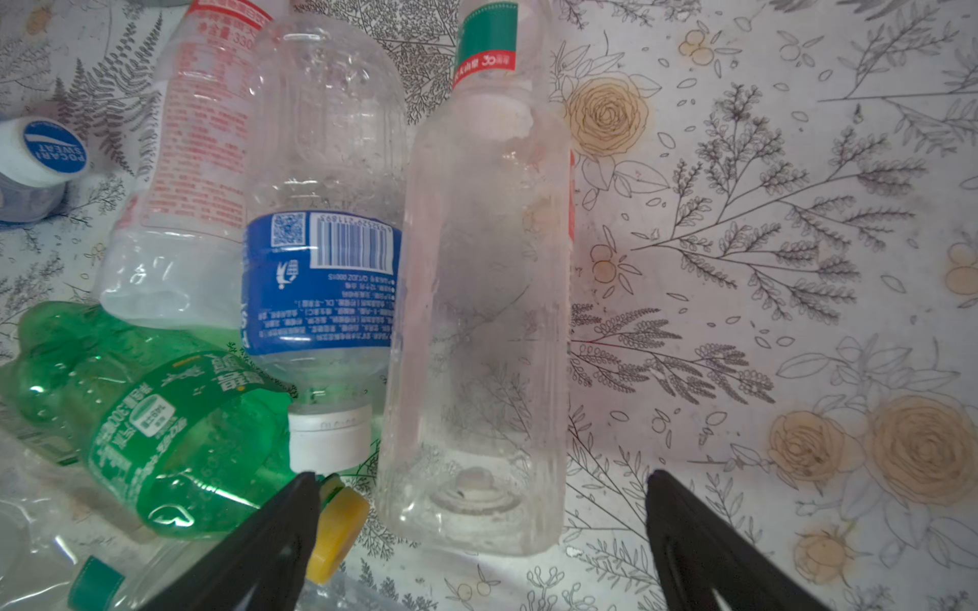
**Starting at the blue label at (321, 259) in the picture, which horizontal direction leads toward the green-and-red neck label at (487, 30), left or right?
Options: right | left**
right

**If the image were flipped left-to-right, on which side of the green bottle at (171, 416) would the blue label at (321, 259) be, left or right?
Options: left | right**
left

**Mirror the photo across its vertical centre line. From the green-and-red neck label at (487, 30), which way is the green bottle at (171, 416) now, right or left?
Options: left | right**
right

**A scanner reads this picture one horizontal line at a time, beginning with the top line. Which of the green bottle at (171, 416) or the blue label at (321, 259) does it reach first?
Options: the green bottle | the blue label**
the blue label

